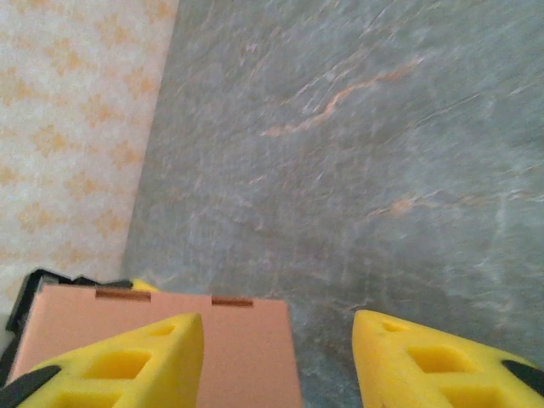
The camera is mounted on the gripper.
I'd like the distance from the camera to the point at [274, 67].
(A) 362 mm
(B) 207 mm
A
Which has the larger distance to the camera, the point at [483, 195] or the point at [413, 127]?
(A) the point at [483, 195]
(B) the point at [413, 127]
B
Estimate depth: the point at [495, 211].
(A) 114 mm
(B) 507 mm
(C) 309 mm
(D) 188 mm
D
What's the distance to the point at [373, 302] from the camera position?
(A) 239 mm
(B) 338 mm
A
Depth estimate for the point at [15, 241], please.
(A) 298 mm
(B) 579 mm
B
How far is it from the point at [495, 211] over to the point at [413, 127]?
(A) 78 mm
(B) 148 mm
A
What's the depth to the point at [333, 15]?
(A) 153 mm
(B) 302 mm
B
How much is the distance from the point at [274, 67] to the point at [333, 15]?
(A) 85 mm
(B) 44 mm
A
